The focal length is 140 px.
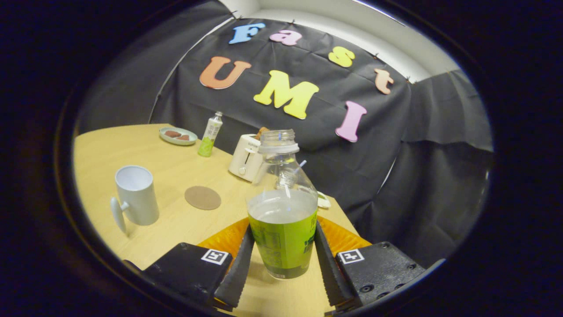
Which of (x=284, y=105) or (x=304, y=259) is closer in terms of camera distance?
(x=304, y=259)

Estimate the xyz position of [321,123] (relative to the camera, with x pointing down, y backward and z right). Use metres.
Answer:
(-0.243, -0.744, 0.198)

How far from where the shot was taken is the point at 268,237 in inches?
3.93

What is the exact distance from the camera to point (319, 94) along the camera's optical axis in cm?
72.4

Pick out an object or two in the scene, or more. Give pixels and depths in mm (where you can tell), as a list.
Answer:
- uncapped clear bottle (282, 176)
- white cup (135, 193)
- small green-and-white bottle (210, 134): 524 mm
- plate (178, 136)
- wooden table (176, 237)
- round brown coaster (202, 197): 296 mm

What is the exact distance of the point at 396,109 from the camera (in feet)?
2.312

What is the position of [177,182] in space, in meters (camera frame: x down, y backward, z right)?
(0.067, -0.297, -0.292)

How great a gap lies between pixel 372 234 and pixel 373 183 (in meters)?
0.384

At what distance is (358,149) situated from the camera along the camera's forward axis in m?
0.776

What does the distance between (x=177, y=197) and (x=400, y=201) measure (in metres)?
0.980

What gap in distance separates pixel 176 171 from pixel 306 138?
2.088 feet

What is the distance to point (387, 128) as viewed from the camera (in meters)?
0.734

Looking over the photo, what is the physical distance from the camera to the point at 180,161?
16.20 inches

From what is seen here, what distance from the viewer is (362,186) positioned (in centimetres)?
80.3

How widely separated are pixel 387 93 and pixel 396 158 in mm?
543

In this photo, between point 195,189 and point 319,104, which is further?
point 319,104

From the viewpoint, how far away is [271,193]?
0.105 m

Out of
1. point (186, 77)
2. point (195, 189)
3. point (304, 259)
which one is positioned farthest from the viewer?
point (186, 77)
